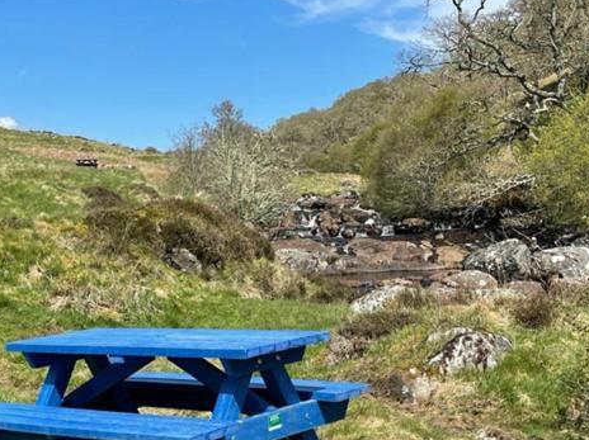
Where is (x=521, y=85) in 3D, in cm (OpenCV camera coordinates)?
(1080, -641, 3611)

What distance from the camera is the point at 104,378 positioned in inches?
224

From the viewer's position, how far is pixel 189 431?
4161 millimetres

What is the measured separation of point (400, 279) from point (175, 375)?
19.0m

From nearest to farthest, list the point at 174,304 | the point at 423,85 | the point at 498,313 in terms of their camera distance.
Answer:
the point at 498,313 → the point at 174,304 → the point at 423,85

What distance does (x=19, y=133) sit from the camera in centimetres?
7742

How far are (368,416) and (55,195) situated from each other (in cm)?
1808

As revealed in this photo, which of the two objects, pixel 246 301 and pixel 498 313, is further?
pixel 246 301

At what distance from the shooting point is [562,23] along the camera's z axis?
35916 mm

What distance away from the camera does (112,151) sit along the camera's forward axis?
244 ft

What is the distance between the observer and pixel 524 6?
3861 centimetres

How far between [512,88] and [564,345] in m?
33.0

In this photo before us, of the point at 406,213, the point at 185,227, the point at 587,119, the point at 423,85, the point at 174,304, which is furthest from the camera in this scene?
the point at 423,85

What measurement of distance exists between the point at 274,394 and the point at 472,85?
36.0 metres

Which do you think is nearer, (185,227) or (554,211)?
(185,227)

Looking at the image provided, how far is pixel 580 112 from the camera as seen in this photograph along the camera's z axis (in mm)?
26327

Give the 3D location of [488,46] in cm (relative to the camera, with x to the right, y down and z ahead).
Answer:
(852, -765, 3333)

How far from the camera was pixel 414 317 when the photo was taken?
10747 millimetres

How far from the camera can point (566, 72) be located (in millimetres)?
33480

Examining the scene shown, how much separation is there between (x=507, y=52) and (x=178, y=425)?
34391 mm

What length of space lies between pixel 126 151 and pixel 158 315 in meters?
67.0

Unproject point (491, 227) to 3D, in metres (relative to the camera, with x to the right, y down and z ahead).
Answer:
(9.58, 0.37, 36.77)

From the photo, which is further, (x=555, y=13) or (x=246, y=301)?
(x=555, y=13)
